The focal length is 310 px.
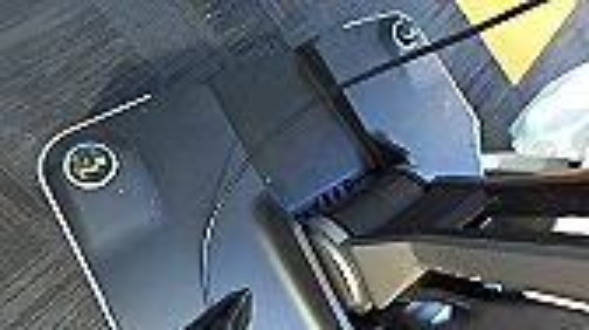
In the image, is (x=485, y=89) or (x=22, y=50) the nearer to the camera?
(x=22, y=50)

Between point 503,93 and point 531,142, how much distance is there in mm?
560

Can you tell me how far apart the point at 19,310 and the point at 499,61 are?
1.57m

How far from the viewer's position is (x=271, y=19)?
815mm

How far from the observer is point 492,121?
115.2 cm

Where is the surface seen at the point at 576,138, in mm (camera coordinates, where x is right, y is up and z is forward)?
(604, 74, 658)

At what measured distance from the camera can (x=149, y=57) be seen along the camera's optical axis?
692 mm

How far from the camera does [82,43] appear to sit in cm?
64.6

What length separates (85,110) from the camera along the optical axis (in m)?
0.63

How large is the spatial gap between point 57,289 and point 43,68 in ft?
1.41

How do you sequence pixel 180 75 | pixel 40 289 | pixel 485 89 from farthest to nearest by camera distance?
1. pixel 485 89
2. pixel 180 75
3. pixel 40 289

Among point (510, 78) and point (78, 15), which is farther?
point (510, 78)

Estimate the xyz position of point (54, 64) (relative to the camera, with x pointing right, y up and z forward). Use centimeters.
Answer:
(-47.1, 21.7, 62.3)

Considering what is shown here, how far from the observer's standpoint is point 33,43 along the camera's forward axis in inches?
24.17

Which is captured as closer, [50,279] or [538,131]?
[50,279]

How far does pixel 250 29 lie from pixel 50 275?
686mm

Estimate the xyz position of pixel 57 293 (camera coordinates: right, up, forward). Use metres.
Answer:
(-0.437, -0.224, 0.586)

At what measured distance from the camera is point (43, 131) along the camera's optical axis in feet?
1.99

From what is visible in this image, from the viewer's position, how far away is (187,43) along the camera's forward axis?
0.73m

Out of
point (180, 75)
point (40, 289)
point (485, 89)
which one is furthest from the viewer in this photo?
point (485, 89)

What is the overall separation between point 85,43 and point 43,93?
131 millimetres

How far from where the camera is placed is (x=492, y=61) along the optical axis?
3.881ft

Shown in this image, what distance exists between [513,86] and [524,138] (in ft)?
2.00
